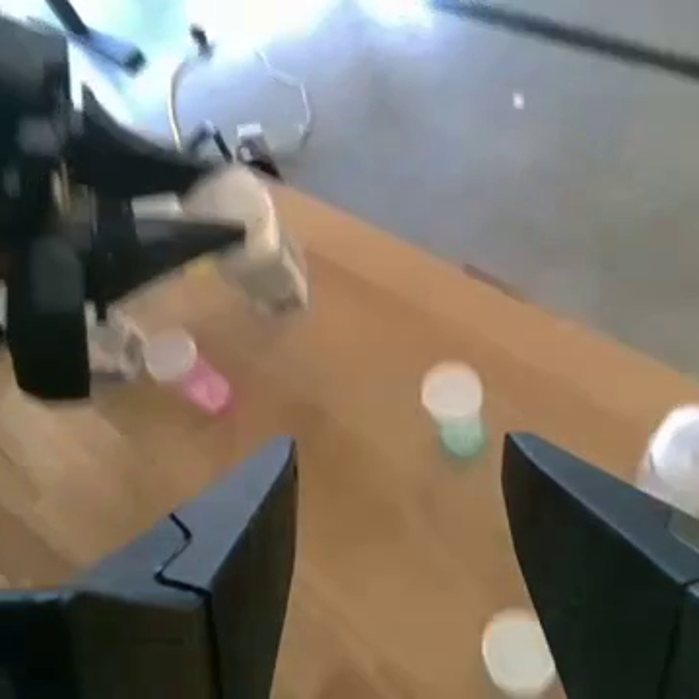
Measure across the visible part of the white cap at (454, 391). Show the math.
Physical size ≈ 2.6 cm
Endpoints: (422, 391), (482, 391)
Apparent size = 482 - 422 = 60 px
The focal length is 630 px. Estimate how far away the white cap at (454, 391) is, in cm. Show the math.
Depth = focal length · physical size / apparent size = 630 · 2.6 / 60 = 27.3 cm
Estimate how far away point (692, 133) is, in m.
1.517
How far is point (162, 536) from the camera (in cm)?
6.8
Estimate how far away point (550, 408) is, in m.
0.327
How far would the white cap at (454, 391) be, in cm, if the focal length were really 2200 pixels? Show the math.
Depth = focal length · physical size / apparent size = 2200 · 2.6 / 60 = 95.3 cm
